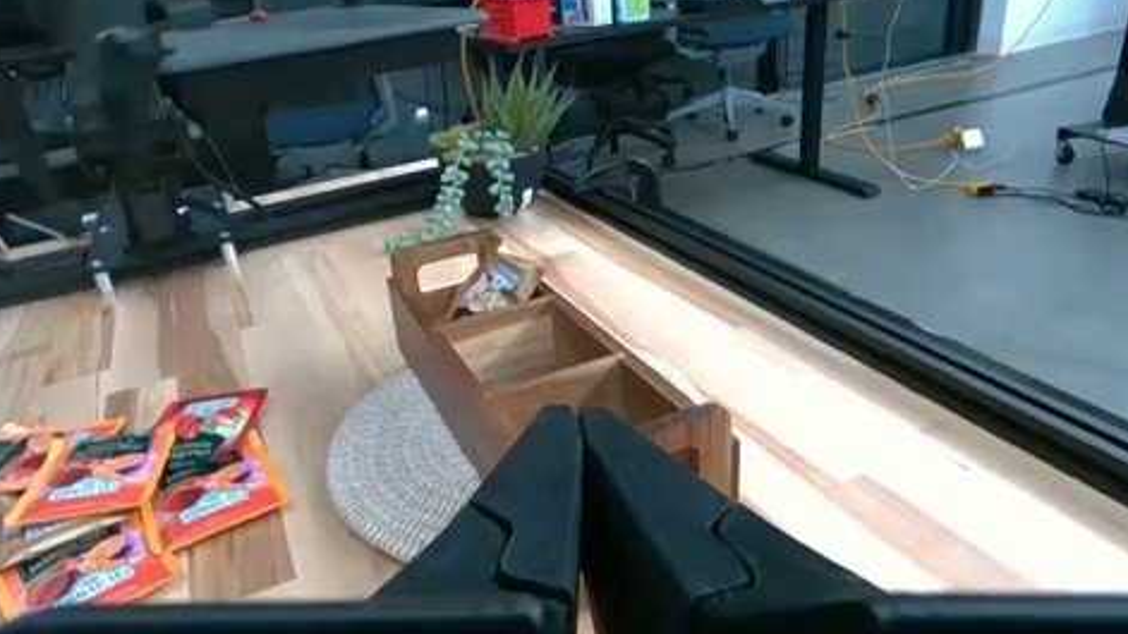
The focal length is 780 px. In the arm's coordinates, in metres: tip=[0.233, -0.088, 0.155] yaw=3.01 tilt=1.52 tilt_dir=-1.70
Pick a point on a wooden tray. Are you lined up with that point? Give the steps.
Wooden tray: pixel (506, 362)
Spot straight below the gripper: below the picture
Offset right in the picture ≈ -0.032 m
Offset up in the picture ≈ 0.277 m
Picture right, in the arm's axes = (cos(yaw), sin(yaw)) = (cos(3.01), sin(3.01)) = (-0.991, 0.131)
Picture up, in the arm's axes = (-sin(yaw), cos(yaw)) = (-0.131, -0.991)
Move = offset right × picture right + offset up × picture up = -0.032 × (-0.991, 0.131) + 0.277 × (-0.131, -0.991) = (-0.005, -0.279) m
Target = tip + move = (0.233, -0.088) + (-0.005, -0.279) = (0.228, -0.367) m
Distance to move = √((-0.005)² + (-0.279)²) = 0.279 m
Lined up (within 0.02 m)? 0.279 ≥ 0.02, so no
